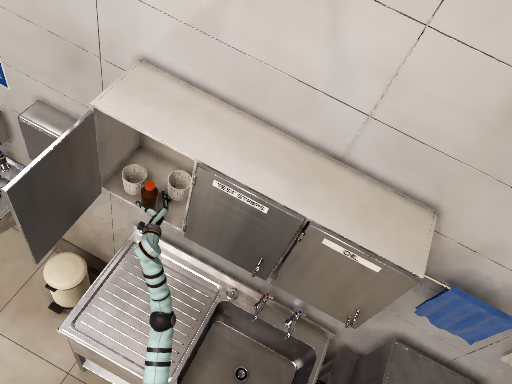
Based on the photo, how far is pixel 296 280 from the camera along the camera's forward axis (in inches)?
57.88

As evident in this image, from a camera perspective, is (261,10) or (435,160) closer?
(261,10)

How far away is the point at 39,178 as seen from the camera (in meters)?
1.174

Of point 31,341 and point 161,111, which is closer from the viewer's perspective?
point 161,111

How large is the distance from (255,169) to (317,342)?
1.315m

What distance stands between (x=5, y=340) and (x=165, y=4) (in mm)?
2458

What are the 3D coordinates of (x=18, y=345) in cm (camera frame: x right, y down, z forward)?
(-148.7, 96.1, 271.7)

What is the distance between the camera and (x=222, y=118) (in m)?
1.364

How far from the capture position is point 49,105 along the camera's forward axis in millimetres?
1862

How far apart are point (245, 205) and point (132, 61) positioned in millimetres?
639

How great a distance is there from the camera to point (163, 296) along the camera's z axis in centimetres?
150.8

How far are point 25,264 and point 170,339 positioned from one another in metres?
1.965

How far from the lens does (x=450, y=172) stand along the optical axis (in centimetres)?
123.6

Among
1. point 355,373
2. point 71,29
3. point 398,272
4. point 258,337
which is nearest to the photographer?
point 398,272

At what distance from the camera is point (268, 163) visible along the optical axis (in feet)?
4.280

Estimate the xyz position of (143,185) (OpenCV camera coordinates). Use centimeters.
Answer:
(-41.5, -2.4, 160.2)

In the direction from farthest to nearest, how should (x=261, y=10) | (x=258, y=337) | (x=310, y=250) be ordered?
(x=258, y=337) > (x=310, y=250) > (x=261, y=10)

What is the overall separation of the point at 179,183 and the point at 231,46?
63.2cm

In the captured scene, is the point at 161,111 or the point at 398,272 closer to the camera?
the point at 398,272

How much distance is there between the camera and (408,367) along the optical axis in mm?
1895

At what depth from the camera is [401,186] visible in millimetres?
1351

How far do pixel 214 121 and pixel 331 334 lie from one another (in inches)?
54.67

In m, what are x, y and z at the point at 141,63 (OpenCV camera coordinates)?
(-0.374, -0.420, 1.418)
